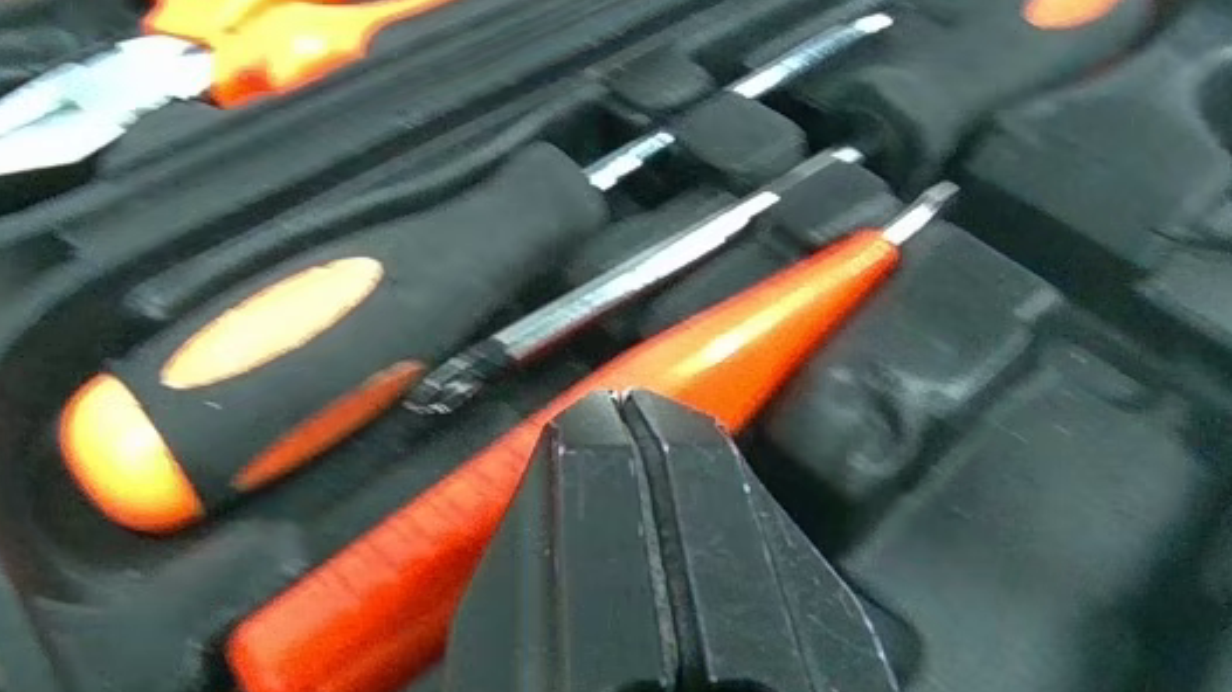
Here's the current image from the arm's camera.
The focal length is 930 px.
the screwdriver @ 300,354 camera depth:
112 millimeters.
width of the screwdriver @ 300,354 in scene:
22 millimeters.
